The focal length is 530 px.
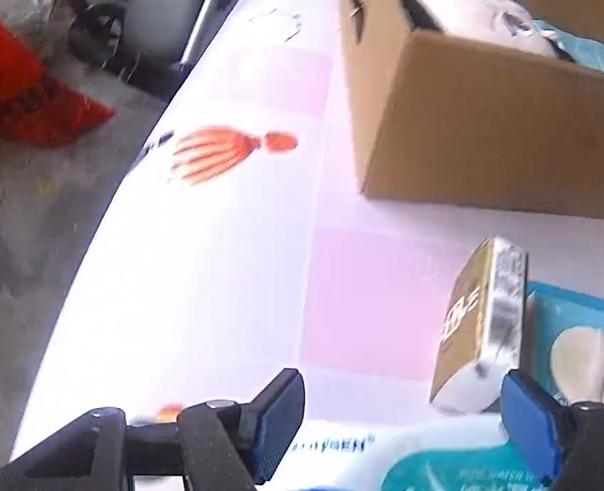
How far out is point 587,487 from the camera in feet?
0.205

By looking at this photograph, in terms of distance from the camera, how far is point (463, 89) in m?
0.291

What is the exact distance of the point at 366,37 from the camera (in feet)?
1.195

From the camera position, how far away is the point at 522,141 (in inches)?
12.51

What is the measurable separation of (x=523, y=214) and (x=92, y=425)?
0.340 m

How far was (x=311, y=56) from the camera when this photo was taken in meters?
0.455

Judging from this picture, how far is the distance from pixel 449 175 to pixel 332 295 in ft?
0.387

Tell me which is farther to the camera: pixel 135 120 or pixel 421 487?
pixel 135 120

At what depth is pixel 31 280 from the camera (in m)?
0.868

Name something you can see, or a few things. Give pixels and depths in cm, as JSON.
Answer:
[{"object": "cardboard box", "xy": [540, 140], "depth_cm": 31.7}, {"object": "blue cotton-pad pack", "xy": [592, 348], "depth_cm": 24.8}, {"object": "plush doll", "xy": [469, 11], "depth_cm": 31.5}, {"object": "pink table", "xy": [228, 270], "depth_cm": 30.1}, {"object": "gold tissue pack", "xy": [479, 326], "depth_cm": 22.7}]

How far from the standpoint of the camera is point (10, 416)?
0.714m

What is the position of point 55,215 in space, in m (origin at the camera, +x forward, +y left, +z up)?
(0.960, 0.492, 0.060)

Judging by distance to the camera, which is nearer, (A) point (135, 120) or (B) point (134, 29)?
(B) point (134, 29)

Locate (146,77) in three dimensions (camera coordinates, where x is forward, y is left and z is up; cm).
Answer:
(71.5, 23.3, 24.0)

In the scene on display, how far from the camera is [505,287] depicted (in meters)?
0.239

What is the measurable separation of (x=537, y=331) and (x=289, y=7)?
0.420 metres

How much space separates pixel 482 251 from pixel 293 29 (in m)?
0.327

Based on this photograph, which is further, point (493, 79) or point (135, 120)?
point (135, 120)
